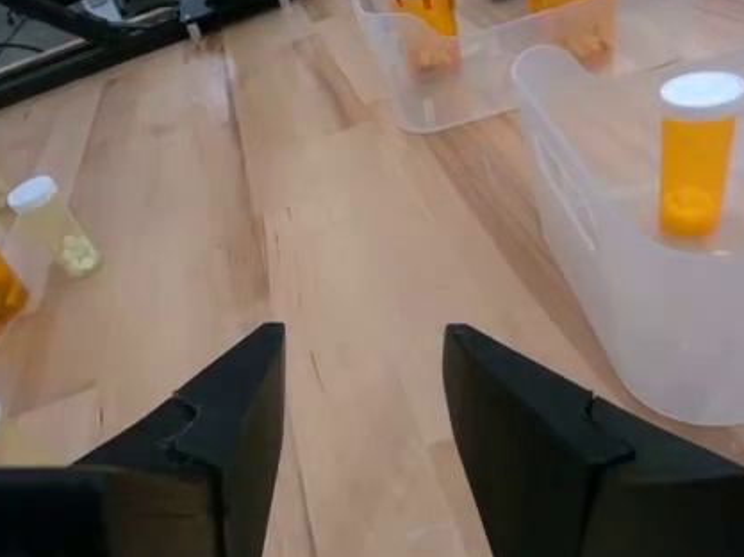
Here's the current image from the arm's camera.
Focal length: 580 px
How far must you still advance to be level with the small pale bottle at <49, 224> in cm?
21.9 cm
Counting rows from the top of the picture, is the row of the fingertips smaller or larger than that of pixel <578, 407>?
Smaller
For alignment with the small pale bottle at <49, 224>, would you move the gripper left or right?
Left
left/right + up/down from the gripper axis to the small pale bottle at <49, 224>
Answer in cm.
Left by 16.5 cm, down by 4.9 cm
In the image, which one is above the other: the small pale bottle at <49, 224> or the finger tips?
The small pale bottle at <49, 224>
